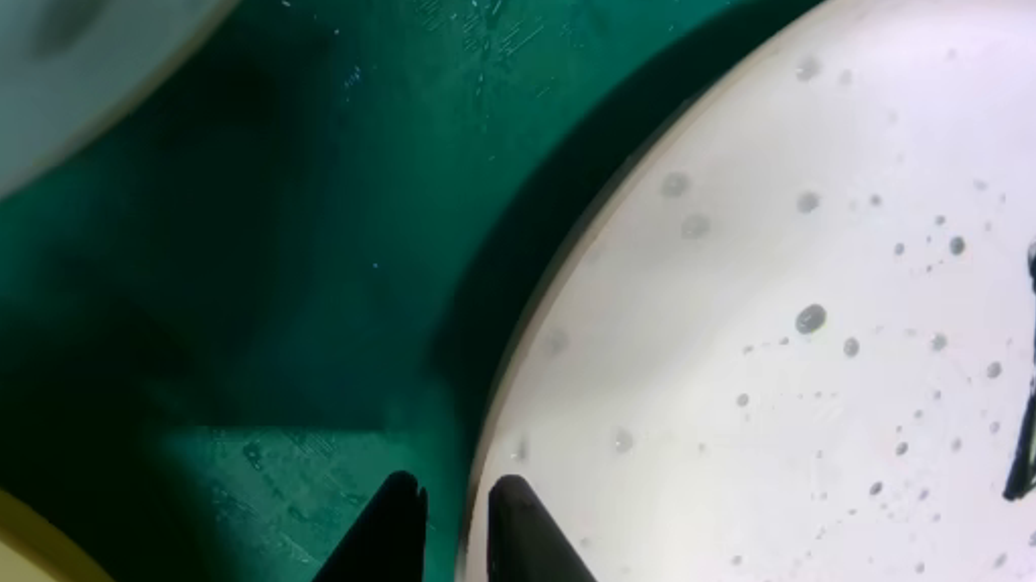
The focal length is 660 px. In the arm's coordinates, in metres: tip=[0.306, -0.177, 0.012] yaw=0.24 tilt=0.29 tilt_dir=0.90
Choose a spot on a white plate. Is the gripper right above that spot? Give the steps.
White plate: at (911, 108)
Spot straight below the gripper: (429, 447)
Gap right in the image ≈ 0.078 m
Gap up in the image ≈ 0.056 m
Image right, in the arm's axes = (cos(yaw), sin(yaw)) = (cos(0.24), sin(0.24)) = (0.971, 0.238)
Image up, in the arm's axes = (-sin(yaw), cos(yaw)) = (-0.238, 0.971)
Move = gap right × image right + gap up × image up = 0.078 × (0.971, 0.238) + 0.056 × (-0.238, 0.971) = (0.062, 0.073) m
New position = tip + move = (0.306, -0.177) + (0.062, 0.073) = (0.368, -0.104) m
Length of the move = √(0.062² + 0.073²) = 0.096 m
Lined up (within 0.02 m)? 0.096 ≥ 0.02, so no
